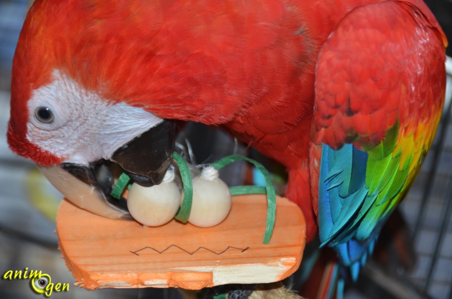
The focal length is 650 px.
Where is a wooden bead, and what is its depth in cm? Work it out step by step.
Location: (154, 201)
Edge pixels: (130, 214), (178, 188)
Size in pixels = sqrt((178 - 130)^2 + (214 - 188)^2) = 55 px
True size: about 2.7 cm
Depth = focal length * true size / size in pixels = 650 * 2.7 / 55 = 31.9 cm
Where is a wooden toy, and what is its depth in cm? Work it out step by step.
Location: (183, 247)
Edge pixels: (62, 252), (304, 243)
Size in pixels = sqrt((304 - 62)^2 + (252 - 243)^2) = 242 px
True size: about 12.1 cm
Depth = focal length * true size / size in pixels = 650 * 12.1 / 242 = 32.5 cm
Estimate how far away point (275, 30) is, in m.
0.314
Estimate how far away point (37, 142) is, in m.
0.319
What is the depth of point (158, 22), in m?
0.294
